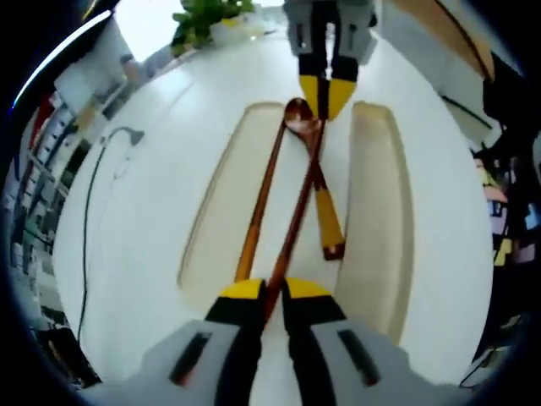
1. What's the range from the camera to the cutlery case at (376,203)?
About 13.0 cm.
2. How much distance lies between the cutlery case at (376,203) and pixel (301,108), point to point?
About 13.4 cm.
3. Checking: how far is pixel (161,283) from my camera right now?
About 13.1 cm.
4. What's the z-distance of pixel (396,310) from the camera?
About 8.9 cm.
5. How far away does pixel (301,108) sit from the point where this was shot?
About 18.5 cm.
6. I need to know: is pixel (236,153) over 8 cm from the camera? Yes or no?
Yes.
